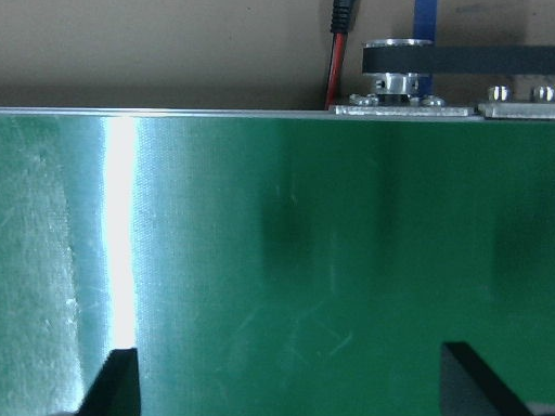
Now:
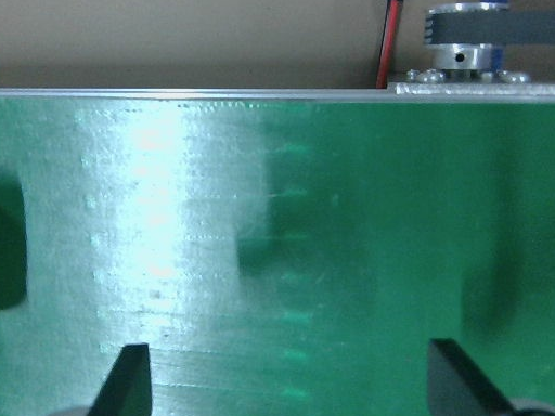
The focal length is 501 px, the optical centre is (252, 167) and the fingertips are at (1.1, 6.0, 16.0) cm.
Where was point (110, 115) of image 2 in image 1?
[88, 131]
